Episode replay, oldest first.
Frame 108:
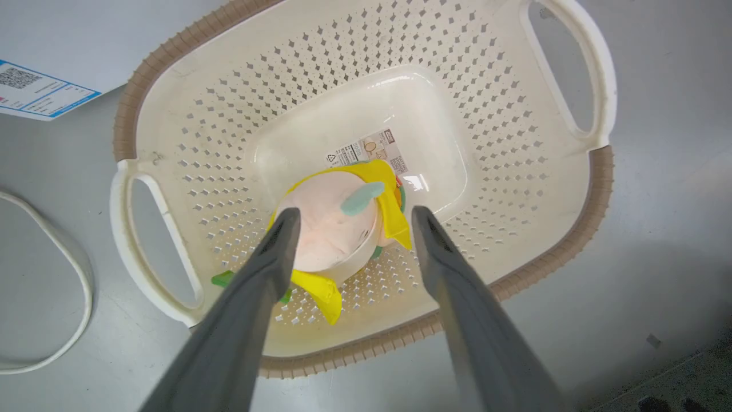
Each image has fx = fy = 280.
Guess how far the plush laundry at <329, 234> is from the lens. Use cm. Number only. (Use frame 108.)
17.4
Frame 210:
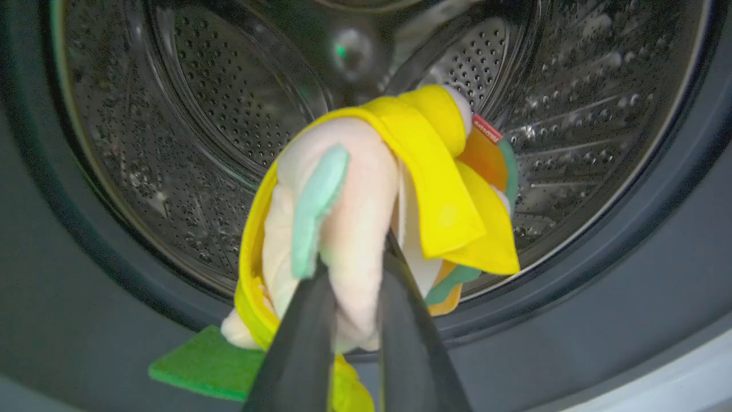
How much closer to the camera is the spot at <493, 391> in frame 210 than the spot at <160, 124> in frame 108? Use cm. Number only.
3.6
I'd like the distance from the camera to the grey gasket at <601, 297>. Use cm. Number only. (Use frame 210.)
16.8
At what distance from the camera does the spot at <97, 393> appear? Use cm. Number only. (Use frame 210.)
9.8
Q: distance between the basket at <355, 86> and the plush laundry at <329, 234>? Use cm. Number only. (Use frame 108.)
21.4
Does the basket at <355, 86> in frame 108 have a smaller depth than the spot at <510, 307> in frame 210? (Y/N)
N.
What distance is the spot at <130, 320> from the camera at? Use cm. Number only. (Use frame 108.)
35.6
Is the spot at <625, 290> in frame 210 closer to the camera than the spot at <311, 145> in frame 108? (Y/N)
Y.
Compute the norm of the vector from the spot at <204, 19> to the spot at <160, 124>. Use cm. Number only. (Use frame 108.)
8.3
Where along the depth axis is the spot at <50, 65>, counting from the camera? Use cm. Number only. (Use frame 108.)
24.7
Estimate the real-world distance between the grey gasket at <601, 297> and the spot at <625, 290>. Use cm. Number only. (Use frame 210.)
1.4
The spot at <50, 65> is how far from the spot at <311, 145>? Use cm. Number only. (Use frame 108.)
25.6
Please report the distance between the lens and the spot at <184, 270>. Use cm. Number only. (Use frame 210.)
16.7
